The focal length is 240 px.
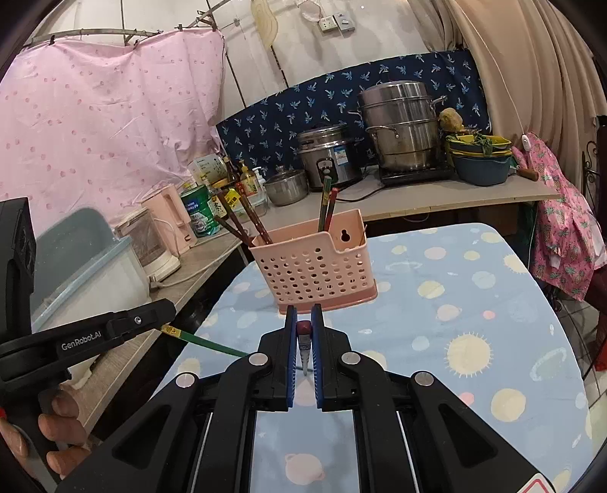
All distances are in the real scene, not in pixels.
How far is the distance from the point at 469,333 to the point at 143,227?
2.915 feet

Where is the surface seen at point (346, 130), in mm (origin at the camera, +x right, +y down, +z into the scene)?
(180, -485, 893)

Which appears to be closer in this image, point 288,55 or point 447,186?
point 447,186

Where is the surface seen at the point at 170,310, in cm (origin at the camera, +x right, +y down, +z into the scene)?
(-10.4, 4.9, 15.9)

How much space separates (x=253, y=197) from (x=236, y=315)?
64.7cm

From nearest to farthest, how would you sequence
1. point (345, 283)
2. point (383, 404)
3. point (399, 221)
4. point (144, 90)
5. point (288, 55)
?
point (383, 404) < point (345, 283) < point (399, 221) < point (144, 90) < point (288, 55)

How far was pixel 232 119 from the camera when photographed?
1.171 m

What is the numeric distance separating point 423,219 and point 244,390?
26.31 inches

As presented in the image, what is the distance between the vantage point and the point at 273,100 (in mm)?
1057

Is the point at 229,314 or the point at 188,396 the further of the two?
the point at 229,314

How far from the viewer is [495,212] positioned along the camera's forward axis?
58.1cm

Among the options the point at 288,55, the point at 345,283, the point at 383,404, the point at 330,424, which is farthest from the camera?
the point at 288,55

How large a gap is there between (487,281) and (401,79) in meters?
1.009

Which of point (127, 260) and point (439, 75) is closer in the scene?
point (127, 260)

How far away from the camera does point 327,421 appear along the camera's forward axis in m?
0.224

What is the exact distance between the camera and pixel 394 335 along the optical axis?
305 millimetres

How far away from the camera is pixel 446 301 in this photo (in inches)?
12.53

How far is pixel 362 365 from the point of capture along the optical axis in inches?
2.86

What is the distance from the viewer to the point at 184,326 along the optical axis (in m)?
0.625

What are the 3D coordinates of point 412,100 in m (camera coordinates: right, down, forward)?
(0.355, -0.485, 0.605)

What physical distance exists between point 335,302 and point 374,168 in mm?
940

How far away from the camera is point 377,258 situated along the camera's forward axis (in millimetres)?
498

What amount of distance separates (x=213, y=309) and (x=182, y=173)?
0.843 metres
